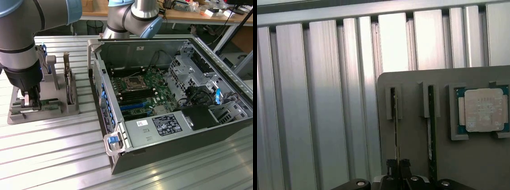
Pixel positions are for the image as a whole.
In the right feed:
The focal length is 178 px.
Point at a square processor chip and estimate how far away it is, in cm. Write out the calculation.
Pixel: (486, 111)
Endpoints: (483, 88), (486, 131)
Size in the image = √((486 - 483)² + (131 - 88)²) = 43 px
Physical size ≈ 4.3 cm
Distance from the camera = focal length · physical size / size in the image = 178 · 4.3 / 43 = 17.8 cm
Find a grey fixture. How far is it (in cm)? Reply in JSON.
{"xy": [413, 135], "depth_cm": 19.1}
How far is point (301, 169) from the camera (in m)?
0.208
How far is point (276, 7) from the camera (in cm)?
20.4
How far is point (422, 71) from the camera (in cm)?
19.2
